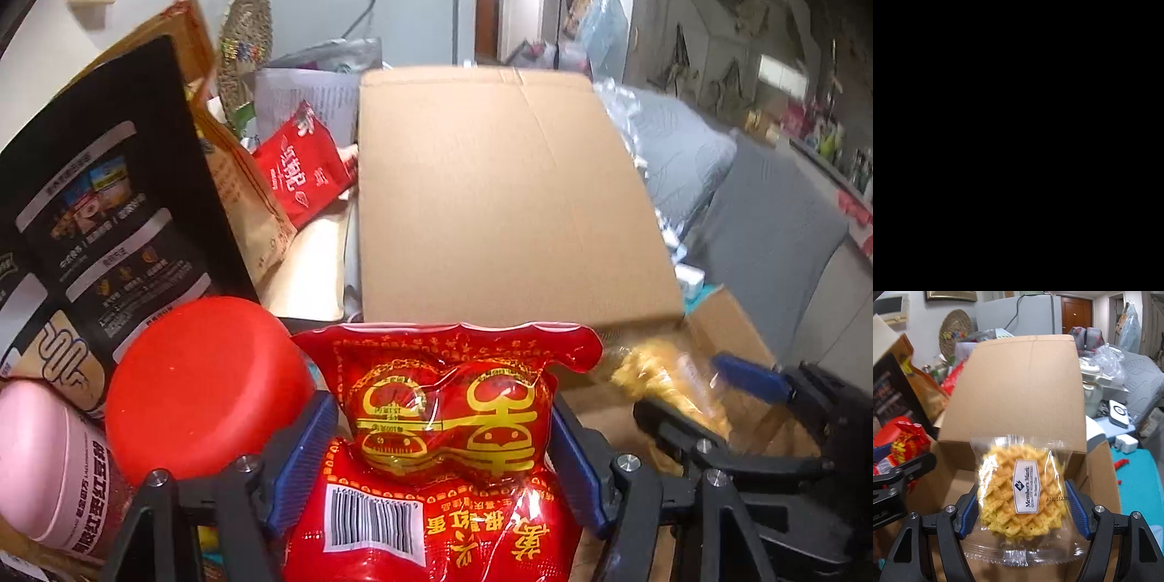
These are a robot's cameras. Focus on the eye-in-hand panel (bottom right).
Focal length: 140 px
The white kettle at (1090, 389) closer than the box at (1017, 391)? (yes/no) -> No.
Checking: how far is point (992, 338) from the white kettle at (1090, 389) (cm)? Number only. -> 31.8
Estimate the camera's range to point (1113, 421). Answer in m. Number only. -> 0.283
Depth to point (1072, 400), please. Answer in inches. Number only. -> 7.2
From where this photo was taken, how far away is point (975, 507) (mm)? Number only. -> 81
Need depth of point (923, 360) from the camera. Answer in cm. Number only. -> 42.5
